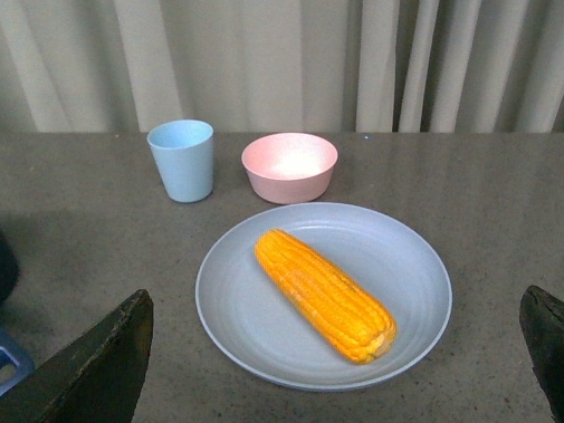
- Distance, please: fingertips to the plate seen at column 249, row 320.
- roughly 0.298 m
- Along the approach direction, how far is the corn past the fingertips?
- roughly 0.173 m
- The gripper should point straight at the corn. How far must it move in each in-plane direction?
- right by 0.028 m and down by 0.175 m
